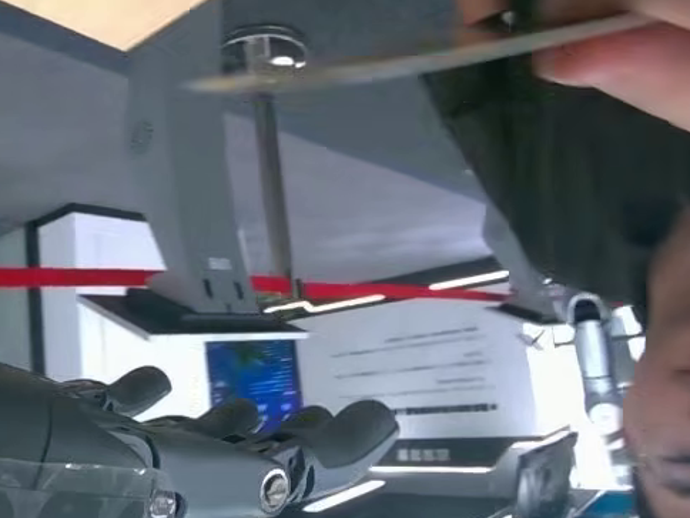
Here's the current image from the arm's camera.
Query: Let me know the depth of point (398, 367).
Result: Point (398, 367) sits 7.37 metres from the camera.
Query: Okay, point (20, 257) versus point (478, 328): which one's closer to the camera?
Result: Of point (478, 328) and point (20, 257), the one nearer the lens is point (20, 257).
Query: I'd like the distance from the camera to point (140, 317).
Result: By my estimate, point (140, 317) is 1.25 metres from the camera.
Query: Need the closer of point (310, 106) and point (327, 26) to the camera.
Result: Comparing point (310, 106) with point (327, 26), the nearer to the camera is point (327, 26).
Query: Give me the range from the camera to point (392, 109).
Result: Relative to the camera, point (392, 109) sits at a depth of 2.90 metres.
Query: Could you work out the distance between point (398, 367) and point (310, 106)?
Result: In the real scene, point (398, 367) and point (310, 106) are separated by 5.11 metres, point to point.
